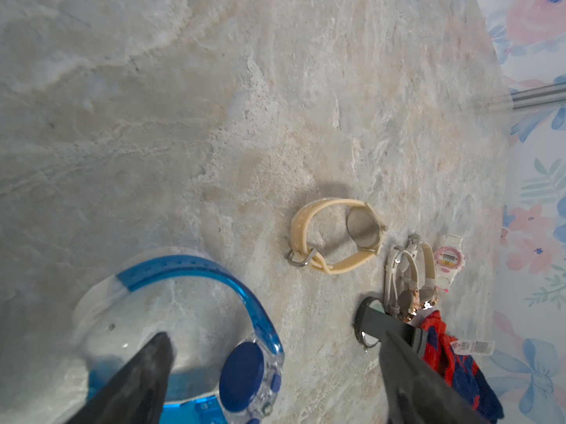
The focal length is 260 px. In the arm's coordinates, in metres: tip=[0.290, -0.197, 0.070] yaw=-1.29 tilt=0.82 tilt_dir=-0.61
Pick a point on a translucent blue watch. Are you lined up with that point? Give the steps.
Translucent blue watch: at (239, 401)
Spot straight below the gripper: (206, 295)
Gap right in the picture ~ 0.005 m
Gap up in the picture ~ -0.041 m
Picture right, in the arm's axes = (cos(yaw), sin(yaw)) = (cos(-1.29), sin(-1.29)) = (0.277, -0.961)
Picture up, in the arm's axes = (-sin(yaw), cos(yaw)) = (0.961, 0.277)
Move = gap right * picture right + gap up * picture up = 0.005 * (0.277, -0.961) + (-0.041) * (0.961, 0.277) = (-0.038, -0.016) m
New position = tip + move = (0.290, -0.197) + (-0.038, -0.016) = (0.252, -0.213) m
Distance to move = sqrt((-0.038)**2 + (-0.016)**2) = 0.041 m
Lined up (within 0.02 m)? 0.041 >= 0.02, so no
